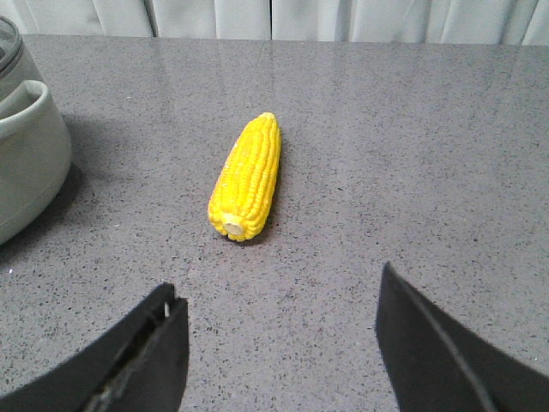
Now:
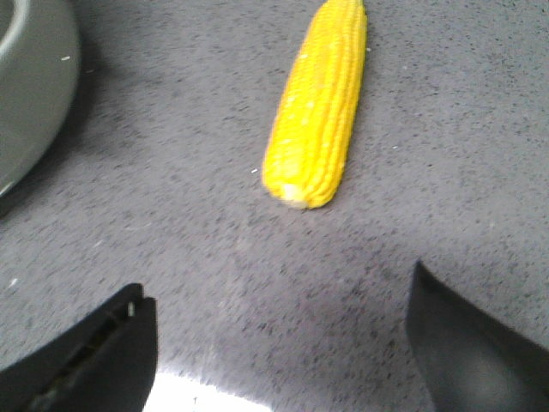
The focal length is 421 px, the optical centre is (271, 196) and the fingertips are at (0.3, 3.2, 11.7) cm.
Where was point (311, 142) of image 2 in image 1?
[242, 183]
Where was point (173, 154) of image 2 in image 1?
[139, 219]
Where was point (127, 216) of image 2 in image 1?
[97, 262]
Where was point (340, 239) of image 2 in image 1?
[273, 263]
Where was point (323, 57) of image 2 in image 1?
[249, 142]
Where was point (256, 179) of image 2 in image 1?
[205, 230]
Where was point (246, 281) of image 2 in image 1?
[196, 297]
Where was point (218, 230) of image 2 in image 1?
[173, 265]
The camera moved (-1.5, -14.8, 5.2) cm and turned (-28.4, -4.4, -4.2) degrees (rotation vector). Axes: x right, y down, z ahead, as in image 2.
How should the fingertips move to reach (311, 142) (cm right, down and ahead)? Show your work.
Same point in image 1: (242, 183)
Lens distortion: small
With the camera's turn undone = (242, 183) rotated by (28.4, 4.4, 4.2) degrees = (283, -50)
Parallax in y = -50 - 142 = -192 px
Pixels from centre = -50 - 196 = -246 px
Depth = (focal length * move down - pixels from centre * move ahead) / parallax = (421 * (-14.8) - (-246) * 5.2) / (-192) = (-6230.8 - (-1279.2)) / (-192) = -4951.6 / (-192) = 25.8 cm
Right of the camera = (x - centre x) * depth / focal length = (311 - 271) * 25.8 / 421 = 2.5 cm
Down from the camera = (y - centre y) * depth / focal length = (142 - 196) * 25.8 / 421 = -3.3 cm
Offset = (right, down, depth) - fingertips = (2.5, -3.3, 25.8) - (0.3, 3.2, 11.7) = (2.2, -6.5, 14.1) cm
Would closing now pinch that exact spot? no
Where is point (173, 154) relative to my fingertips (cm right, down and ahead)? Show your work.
Same point in image 1: (139, 219)
Lens distortion: small
With the camera's turn undone = (139, 219) rotated by (28.4, 4.4, 4.2) degrees = (169, -11)
Parallax in y = -11 - 154 = -165 px
Pixels from centre = -11 - 196 = -207 px
Depth = (focal length * move down - pixels from centre * move ahead) / parallax = (421 * (-14.8) - (-207) * 5.2) / (-165) = (-6230.8 - (-1076.4)) / (-165) = -5154.4 / (-165) = 31.2 cm
Right of the camera = (x - centre x) * depth / focal length = (173 - 271) * 31.2 / 421 = -7.3 cm
Down from the camera = (y - centre y) * depth / focal length = (154 - 196) * 31.2 / 421 = -3.1 cm
Offset = (right, down, depth) - fingertips = (-7.3, -3.1, 31.2) - (0.3, 3.2, 11.7) = (-7.6, -6.3, 19.5) cm
Would closing now pinch that exact spot? no
